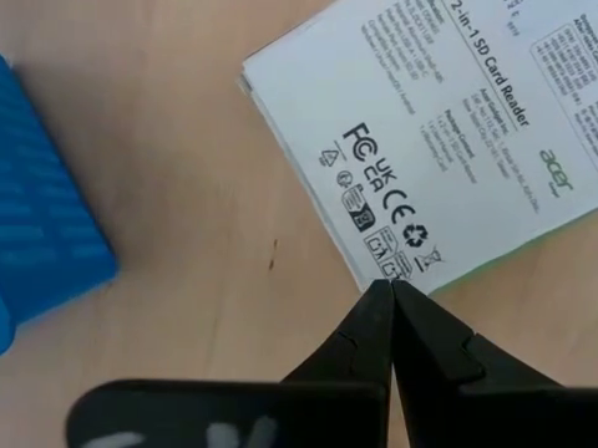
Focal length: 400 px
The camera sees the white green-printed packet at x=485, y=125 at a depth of 10.1cm.
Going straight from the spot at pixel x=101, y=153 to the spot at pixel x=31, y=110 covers 2.4cm.
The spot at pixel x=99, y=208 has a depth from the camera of 14.5cm.
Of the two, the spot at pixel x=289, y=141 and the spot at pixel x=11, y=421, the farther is the spot at pixel x=11, y=421.
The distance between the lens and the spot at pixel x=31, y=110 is 14.0cm.
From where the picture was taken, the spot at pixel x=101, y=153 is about 14.4cm away.
